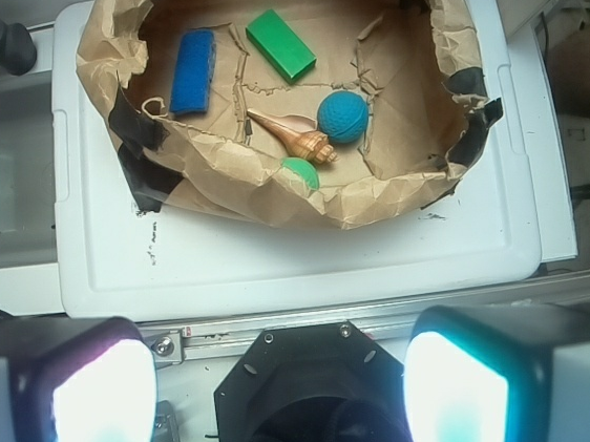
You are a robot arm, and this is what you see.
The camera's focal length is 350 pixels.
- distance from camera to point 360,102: 28.0 cm
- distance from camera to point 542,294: 31.7 cm
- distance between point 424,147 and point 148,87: 24.5 cm
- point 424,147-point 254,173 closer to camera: point 254,173
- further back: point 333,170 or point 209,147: point 333,170
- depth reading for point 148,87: 29.5 cm
